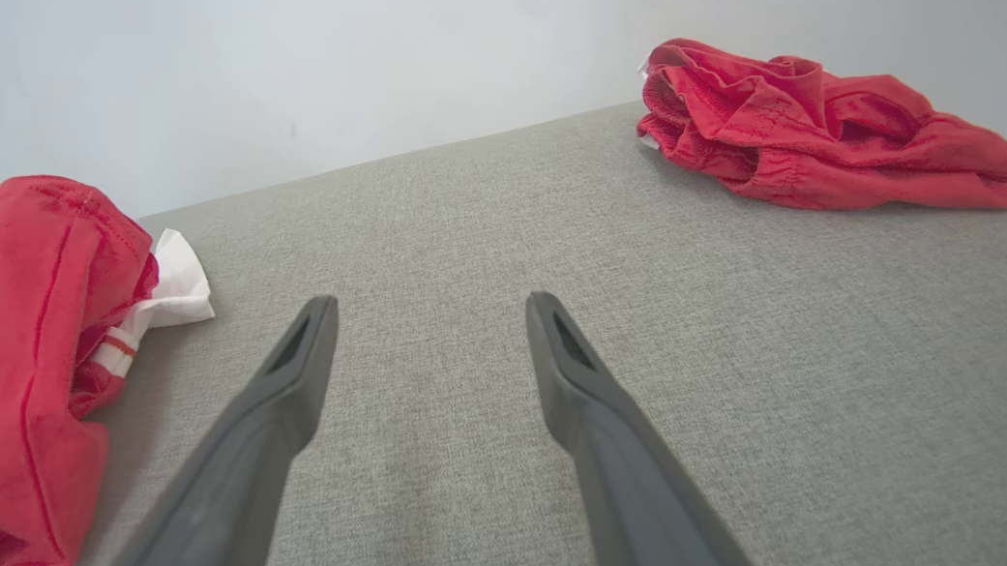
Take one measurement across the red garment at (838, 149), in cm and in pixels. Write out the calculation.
True size ≈ 6.5 cm
Edges: (829, 208), (850, 78)
Size in the image = √((850 − 829)² + (208 − 78)²) = 132 px
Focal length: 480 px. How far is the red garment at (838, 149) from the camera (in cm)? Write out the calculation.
Depth = focal length × true size / size in the image = 480 × 6.5 / 132 = 23.6 cm
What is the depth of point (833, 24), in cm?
51.5
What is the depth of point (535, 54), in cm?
52.1
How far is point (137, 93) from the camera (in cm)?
51.8
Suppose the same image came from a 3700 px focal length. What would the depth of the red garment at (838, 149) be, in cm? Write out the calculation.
Depth = focal length × true size / size in the image = 3700 × 6.5 / 132 = 182.2 cm
